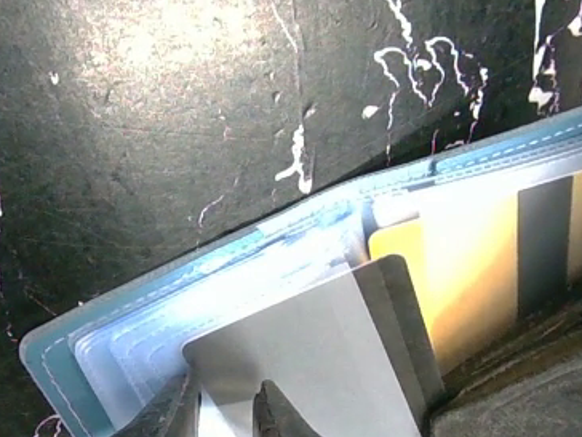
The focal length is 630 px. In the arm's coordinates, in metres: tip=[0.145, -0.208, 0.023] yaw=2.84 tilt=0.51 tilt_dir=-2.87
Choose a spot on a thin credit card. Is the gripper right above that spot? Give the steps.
Thin credit card: at (488, 260)
Going straight down, the gripper lands at: (222, 388)
Offset right in the picture ≈ 0.068 m
Offset up in the picture ≈ 0.023 m
Picture right, in the arm's axes = (cos(yaw), sin(yaw)) = (cos(2.84), sin(2.84)) = (-0.955, 0.297)
Picture up, in the arm's axes = (-sin(yaw), cos(yaw)) = (-0.297, -0.955)
Move = offset right * picture right + offset up * picture up = 0.068 * (-0.955, 0.297) + 0.023 * (-0.297, -0.955) = (-0.072, -0.002) m
New position = tip + move = (0.145, -0.208) + (-0.072, -0.002) = (0.073, -0.210) m
Length of the move = sqrt((-0.072)^2 + (-0.002)^2) = 0.072 m
Lined up (within 0.02 m)? 0.072 >= 0.02, so no
